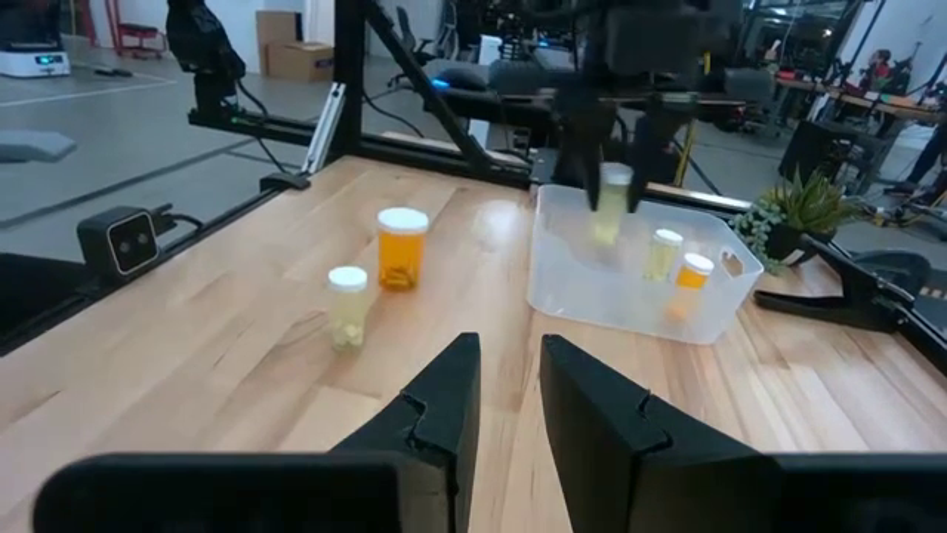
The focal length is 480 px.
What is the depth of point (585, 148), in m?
0.336
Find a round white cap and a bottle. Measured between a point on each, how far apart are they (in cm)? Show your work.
Round white cap: at (699, 264), depth ≈ 42.7 cm
Bottle: at (346, 276), depth ≈ 33.2 cm
Offset across the image ≈ 29.0 cm
Depth offset = 42.7 − 33.2 = 9.5 cm
Distance = √(offset across the image² + depth offset²) = √(29.0² + 9.5²) = 30.5 cm
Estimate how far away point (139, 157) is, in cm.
268.6
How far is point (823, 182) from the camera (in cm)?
56.2
